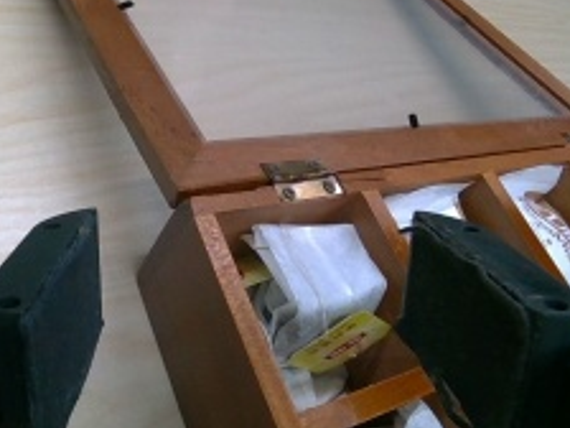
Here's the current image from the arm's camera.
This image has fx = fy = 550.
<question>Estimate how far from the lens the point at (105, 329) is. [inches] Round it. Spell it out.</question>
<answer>Seven inches.</answer>
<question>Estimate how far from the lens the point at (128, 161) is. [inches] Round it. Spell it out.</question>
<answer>Eight inches.</answer>
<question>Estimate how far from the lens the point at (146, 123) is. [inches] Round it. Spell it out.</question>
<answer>Seven inches.</answer>
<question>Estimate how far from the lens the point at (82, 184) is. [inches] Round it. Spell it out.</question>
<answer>Eight inches.</answer>
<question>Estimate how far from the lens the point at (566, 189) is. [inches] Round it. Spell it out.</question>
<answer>Ten inches.</answer>
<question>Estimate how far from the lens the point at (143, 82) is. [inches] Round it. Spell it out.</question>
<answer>Seven inches.</answer>
